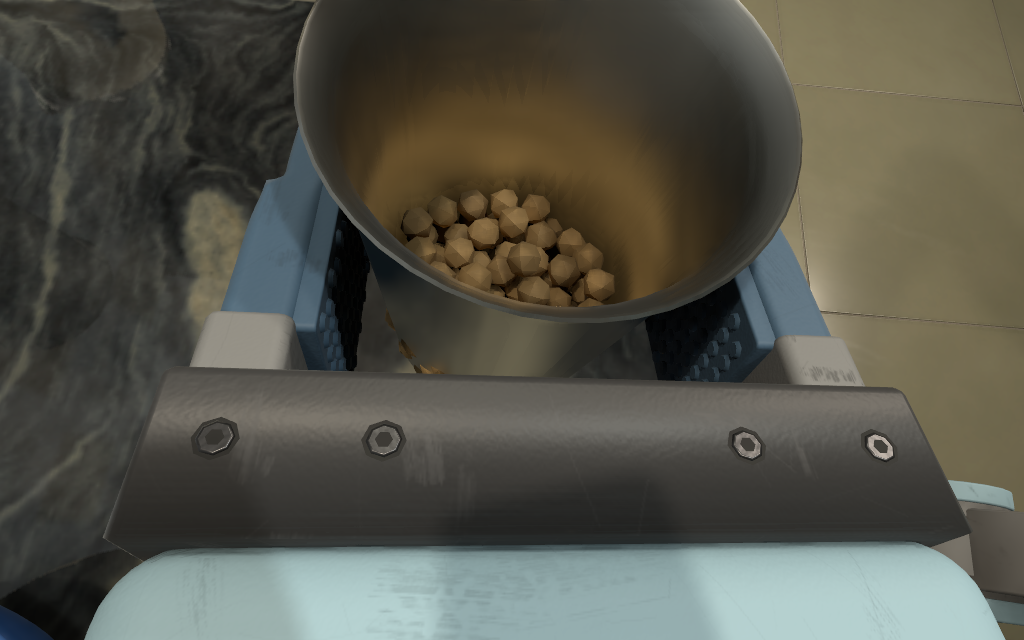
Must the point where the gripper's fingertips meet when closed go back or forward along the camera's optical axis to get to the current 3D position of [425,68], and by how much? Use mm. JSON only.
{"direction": "back", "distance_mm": 18}

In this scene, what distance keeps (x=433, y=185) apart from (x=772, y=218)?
0.294 feet

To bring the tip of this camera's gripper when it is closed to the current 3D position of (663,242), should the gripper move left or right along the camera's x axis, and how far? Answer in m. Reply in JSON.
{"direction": "right", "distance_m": 0.032}

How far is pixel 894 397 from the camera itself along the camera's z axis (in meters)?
0.076

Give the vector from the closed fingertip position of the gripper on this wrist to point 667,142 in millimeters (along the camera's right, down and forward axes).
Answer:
(31, -8, -13)

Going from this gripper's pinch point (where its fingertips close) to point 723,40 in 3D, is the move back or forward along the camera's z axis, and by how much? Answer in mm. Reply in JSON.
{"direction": "back", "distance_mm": 33}

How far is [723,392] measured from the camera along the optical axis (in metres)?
0.073

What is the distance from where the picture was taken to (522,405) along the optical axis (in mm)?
68

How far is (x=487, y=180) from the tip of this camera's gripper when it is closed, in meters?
0.028

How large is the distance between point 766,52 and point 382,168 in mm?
74

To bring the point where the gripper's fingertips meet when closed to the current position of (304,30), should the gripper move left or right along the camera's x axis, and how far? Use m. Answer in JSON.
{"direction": "left", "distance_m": 0.029}

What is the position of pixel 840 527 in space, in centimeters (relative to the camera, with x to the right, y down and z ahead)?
(3.7, 2.4, 6.4)

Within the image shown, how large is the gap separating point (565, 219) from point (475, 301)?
0.099m

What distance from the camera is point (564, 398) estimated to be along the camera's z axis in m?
0.069

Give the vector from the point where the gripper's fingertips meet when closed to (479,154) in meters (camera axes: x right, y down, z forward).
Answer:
(-0.009, -0.013, 0.015)

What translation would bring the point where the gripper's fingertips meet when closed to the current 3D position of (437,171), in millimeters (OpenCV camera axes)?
(-19, -9, 13)

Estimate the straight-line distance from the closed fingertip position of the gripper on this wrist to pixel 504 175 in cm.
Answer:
2.7

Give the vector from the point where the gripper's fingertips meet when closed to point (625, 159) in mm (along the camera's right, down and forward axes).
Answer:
(25, -8, 1)

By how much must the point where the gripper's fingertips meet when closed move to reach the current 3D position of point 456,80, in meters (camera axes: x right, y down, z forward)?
(-0.012, -0.022, -0.010)

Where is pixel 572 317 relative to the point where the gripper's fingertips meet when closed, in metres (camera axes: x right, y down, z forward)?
(0.007, 0.028, -0.060)
